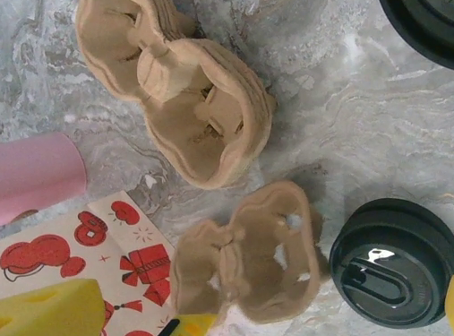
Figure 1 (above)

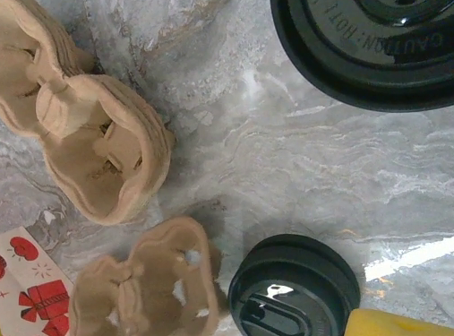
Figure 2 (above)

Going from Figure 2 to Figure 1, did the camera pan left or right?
left

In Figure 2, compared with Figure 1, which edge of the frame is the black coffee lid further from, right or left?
right

